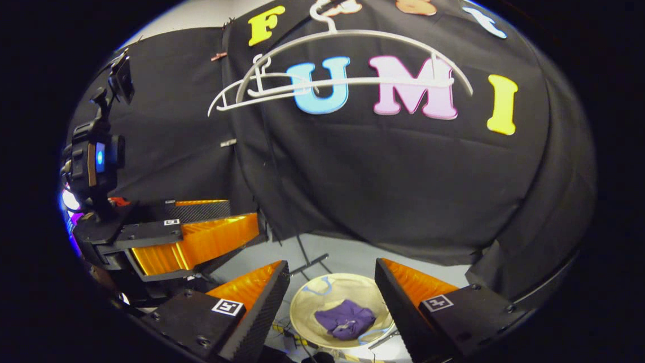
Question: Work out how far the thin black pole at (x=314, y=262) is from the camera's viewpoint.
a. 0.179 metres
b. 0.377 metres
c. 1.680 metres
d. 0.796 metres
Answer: d

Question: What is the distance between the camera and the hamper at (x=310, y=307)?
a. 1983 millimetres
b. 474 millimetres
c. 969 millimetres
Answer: b

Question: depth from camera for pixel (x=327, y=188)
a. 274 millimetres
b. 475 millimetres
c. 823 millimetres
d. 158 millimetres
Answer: c

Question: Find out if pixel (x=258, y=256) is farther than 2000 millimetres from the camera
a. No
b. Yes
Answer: a

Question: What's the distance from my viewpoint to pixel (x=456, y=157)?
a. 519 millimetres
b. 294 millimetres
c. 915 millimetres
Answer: a

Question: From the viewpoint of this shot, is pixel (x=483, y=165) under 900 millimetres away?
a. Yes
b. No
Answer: a

